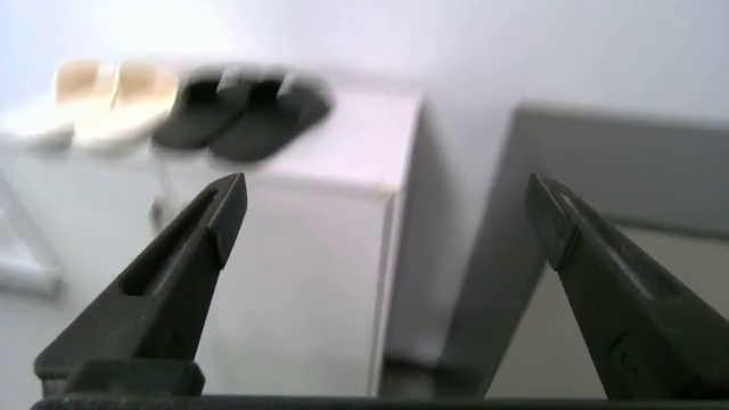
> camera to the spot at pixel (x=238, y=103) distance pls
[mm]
447 millimetres
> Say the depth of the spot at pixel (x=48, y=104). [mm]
422 millimetres
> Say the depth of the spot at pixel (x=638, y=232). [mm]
340 millimetres
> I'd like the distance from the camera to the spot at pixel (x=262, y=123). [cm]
42 centimetres
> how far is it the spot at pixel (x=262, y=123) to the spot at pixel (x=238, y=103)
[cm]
5 centimetres
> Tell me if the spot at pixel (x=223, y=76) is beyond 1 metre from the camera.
no
